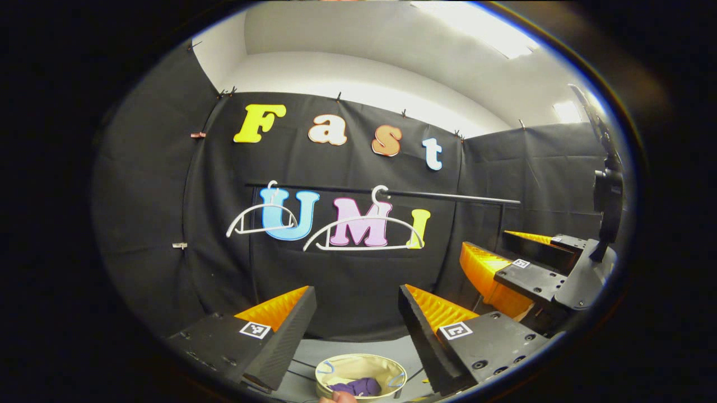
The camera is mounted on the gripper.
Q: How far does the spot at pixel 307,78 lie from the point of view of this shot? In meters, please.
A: 0.960 m.
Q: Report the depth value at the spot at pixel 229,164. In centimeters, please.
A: Roughly 82.0 cm.
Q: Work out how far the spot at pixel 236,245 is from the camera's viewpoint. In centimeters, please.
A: Estimated at 84.4 cm.
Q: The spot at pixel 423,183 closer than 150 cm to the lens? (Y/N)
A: Y.
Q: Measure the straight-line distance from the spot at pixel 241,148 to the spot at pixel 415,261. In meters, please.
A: ~1.330 m
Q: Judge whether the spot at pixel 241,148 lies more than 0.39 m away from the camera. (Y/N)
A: Y.
